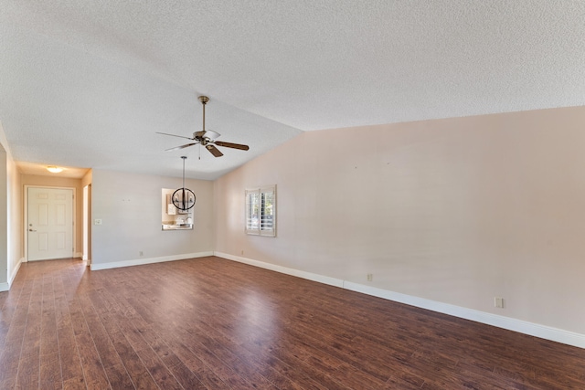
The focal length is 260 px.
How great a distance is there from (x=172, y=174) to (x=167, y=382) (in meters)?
6.15

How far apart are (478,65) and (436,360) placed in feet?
8.73

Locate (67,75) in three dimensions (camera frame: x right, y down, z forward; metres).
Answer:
(-2.51, -1.33, 2.93)

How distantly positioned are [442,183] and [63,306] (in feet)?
19.1

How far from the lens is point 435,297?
3.75m

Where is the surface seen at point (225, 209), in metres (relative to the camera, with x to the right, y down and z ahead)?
(-2.01, 0.44, 7.87)

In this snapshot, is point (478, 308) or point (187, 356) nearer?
point (187, 356)

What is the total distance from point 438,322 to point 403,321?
0.42 metres

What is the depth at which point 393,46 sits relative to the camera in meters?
2.03

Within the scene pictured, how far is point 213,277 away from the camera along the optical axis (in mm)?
5605

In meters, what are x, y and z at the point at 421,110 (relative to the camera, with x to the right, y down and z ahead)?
(1.68, -1.09, 3.43)

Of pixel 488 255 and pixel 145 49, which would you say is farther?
pixel 488 255

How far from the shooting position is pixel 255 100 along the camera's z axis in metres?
3.55

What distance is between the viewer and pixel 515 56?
200 centimetres

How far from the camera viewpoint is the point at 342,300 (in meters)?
4.20

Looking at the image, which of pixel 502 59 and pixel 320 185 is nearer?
pixel 502 59

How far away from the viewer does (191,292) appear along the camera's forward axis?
14.9 ft

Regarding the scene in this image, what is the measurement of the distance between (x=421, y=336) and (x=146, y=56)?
13.5ft

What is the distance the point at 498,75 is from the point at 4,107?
5.66 metres

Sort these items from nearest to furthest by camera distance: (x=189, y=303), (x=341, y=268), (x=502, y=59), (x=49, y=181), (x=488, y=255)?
(x=502, y=59) < (x=488, y=255) < (x=189, y=303) < (x=341, y=268) < (x=49, y=181)

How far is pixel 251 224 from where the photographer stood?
6848mm

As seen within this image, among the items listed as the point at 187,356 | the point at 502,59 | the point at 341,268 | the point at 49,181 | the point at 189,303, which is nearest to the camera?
the point at 502,59

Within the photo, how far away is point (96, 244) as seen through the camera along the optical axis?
629 cm
